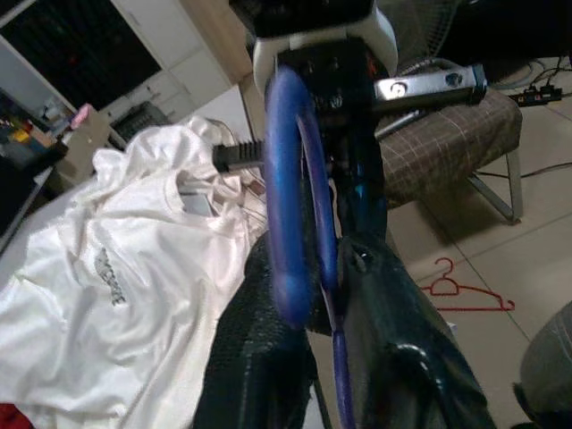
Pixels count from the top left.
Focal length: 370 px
Judging from the image, how far is the point at <22, 331> from the point at <138, 265>? (Unit: centimetres)
13.8

closer one? the point at <105, 353> / the point at <527, 226>
point at <105, 353>

Depth-wise, which is further back, the point at <138, 265> or the point at <507, 294>?
point at <507, 294>

Guess how far the point at <22, 331> is from the lens. (Unit: centimetres)
38.5

Is the gap between the camera and the point at <87, 281> smaller than 20 centimetres?
No

